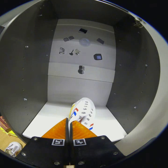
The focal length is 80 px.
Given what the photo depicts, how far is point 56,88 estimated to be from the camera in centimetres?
37.4

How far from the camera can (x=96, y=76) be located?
0.39 m

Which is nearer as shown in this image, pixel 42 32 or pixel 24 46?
pixel 24 46

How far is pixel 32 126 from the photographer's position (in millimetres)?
164

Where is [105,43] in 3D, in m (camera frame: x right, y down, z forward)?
(0.130, -0.249, 0.356)

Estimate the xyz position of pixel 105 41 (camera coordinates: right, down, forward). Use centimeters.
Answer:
(13.1, -26.6, 35.2)

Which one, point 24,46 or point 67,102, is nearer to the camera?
point 24,46

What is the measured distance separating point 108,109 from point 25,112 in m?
0.38

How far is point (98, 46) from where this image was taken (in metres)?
0.36

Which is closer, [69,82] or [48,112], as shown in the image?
[48,112]

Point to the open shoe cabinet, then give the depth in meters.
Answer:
[16, 77], 0.118 meters

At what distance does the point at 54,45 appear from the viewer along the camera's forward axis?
317mm

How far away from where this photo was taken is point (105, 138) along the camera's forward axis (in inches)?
2.52

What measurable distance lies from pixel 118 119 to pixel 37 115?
328mm

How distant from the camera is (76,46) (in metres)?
0.34

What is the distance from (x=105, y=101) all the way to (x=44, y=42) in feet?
1.50

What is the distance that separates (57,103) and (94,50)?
0.38 meters

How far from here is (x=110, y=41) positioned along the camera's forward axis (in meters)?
0.35

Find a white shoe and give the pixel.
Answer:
[83, 111]
